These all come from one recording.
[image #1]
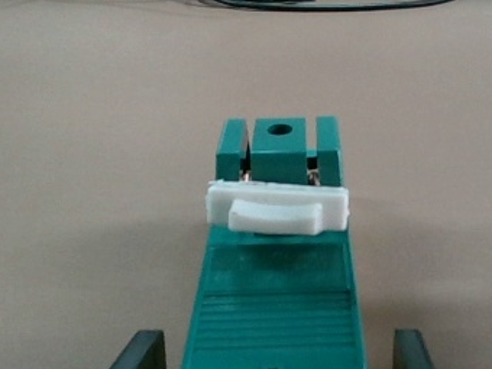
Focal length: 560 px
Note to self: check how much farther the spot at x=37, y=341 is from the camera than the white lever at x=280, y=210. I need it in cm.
3.8
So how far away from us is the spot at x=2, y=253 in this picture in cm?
22.8
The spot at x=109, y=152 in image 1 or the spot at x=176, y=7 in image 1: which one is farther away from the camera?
spot at x=176, y=7 in image 1
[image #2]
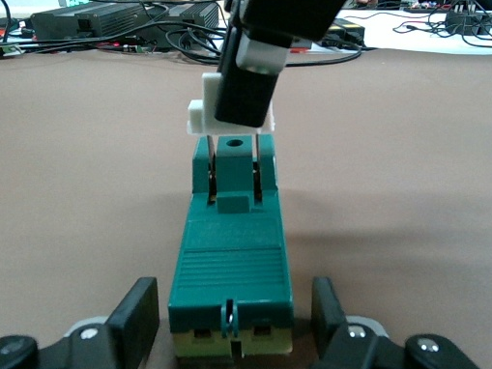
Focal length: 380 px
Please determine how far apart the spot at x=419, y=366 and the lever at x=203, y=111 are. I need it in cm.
12.7
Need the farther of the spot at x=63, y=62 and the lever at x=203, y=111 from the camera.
spot at x=63, y=62
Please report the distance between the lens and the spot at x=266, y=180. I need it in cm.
18.2
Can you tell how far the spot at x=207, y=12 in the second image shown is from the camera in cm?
67.3
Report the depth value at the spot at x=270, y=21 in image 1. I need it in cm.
49.2
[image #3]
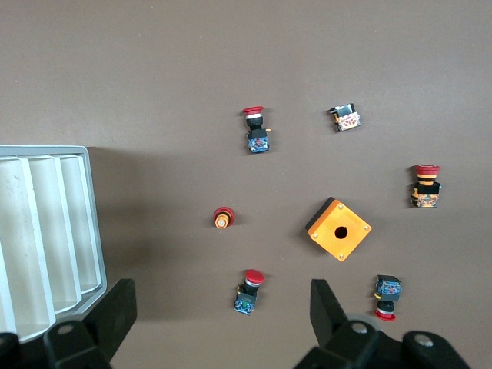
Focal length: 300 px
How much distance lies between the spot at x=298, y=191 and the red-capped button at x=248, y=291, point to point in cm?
20.8
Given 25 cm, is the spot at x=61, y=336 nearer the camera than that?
yes
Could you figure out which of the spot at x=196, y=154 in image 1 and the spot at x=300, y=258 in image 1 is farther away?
spot at x=196, y=154 in image 1
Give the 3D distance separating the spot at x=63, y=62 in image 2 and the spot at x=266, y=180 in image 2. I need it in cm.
50.0
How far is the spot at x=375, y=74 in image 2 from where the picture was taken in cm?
47.6
